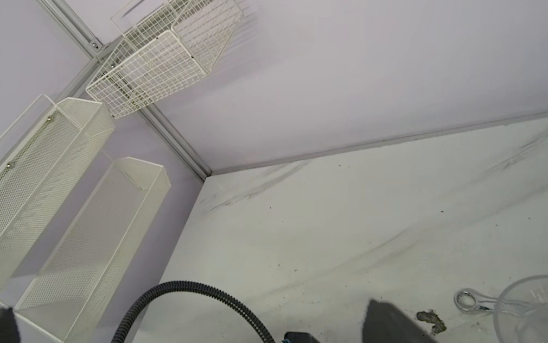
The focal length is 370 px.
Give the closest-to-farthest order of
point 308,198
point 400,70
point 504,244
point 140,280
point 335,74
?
point 504,244
point 400,70
point 335,74
point 308,198
point 140,280

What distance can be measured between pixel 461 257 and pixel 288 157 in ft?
1.260

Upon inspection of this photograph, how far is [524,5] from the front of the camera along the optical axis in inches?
19.53

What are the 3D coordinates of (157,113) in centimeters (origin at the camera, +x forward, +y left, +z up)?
(86.9, 29.3, 13.5)

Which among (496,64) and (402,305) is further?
(496,64)

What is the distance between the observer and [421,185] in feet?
2.018

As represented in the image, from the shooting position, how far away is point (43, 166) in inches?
24.67

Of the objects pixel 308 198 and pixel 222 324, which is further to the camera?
pixel 308 198

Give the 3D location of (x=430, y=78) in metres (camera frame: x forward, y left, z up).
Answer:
(0.604, -0.224, 0.136)

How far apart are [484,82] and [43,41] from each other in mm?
778

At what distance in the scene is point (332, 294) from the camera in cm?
58.1

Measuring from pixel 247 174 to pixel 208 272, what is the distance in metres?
0.227

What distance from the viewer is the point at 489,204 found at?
0.547 meters

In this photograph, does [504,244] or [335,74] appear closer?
[504,244]

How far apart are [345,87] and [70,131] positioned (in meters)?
0.531

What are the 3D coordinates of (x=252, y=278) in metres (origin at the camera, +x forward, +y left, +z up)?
(0.673, 0.046, -0.169)

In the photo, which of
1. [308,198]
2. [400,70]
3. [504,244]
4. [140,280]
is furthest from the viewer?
[140,280]

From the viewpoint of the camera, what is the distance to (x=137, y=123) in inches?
33.30

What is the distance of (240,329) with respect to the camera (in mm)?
623

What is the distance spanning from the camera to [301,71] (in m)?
0.662

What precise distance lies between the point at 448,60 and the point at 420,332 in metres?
0.555

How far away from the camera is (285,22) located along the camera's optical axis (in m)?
0.592

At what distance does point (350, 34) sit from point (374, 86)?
0.328ft
